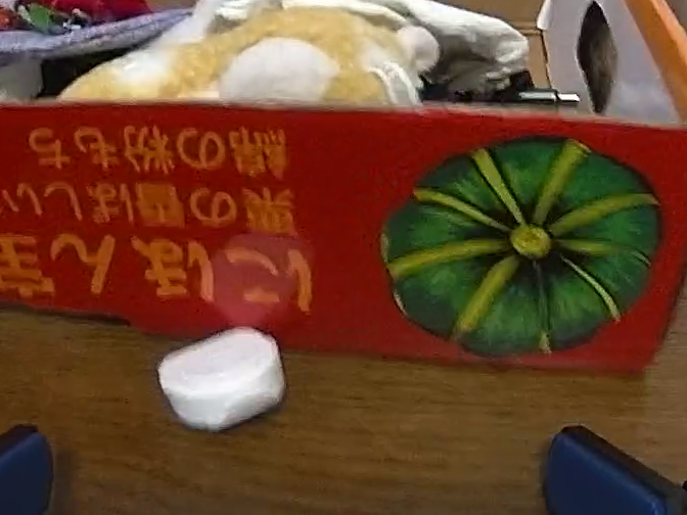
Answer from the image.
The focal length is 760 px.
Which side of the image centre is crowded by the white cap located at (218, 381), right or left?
left
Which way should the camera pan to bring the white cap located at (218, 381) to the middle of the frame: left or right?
left
